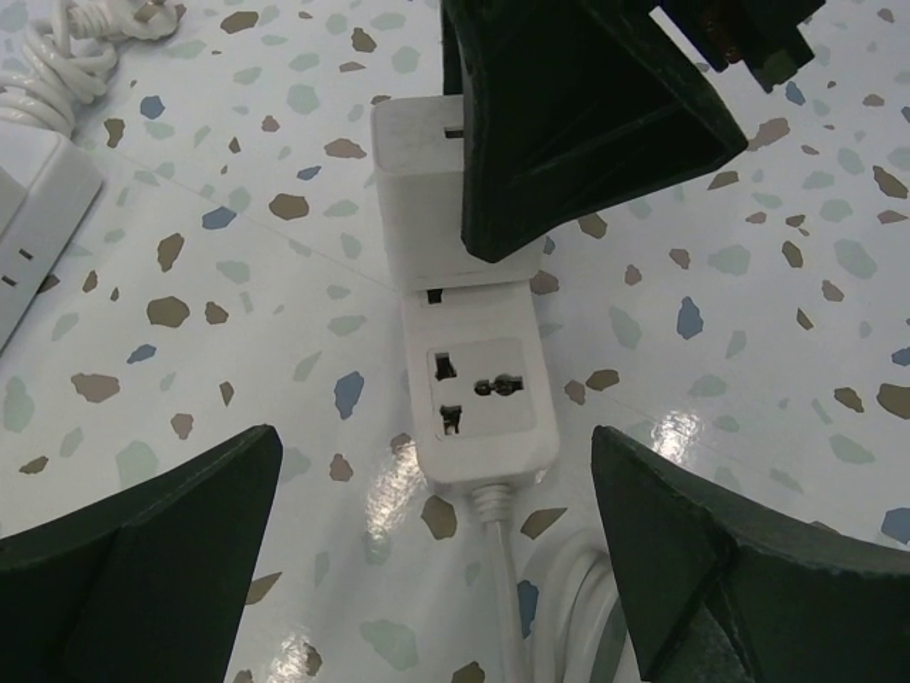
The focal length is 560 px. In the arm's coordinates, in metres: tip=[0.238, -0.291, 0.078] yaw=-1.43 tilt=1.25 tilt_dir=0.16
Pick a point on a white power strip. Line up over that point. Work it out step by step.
White power strip: pixel (49, 178)
Going straight down, the gripper lands at: (442, 465)
Offset right in the picture ≈ -0.167 m
Offset up in the picture ≈ 0.119 m
Picture right, in the arm's axes = (cos(yaw), sin(yaw)) = (cos(-1.43), sin(-1.43)) = (0.140, -0.990)
Picture up, in the arm's axes = (-sin(yaw), cos(yaw)) = (0.990, 0.140)
Move = offset right × picture right + offset up × picture up = -0.167 × (0.140, -0.990) + 0.119 × (0.990, 0.140) = (0.094, 0.182) m
New position = tip + move = (0.238, -0.291) + (0.094, 0.182) = (0.332, -0.109) m
Length of the move = √(0.094² + 0.182²) = 0.205 m
Lined up already (within 0.02 m)? 0.205 ≥ 0.02, so no
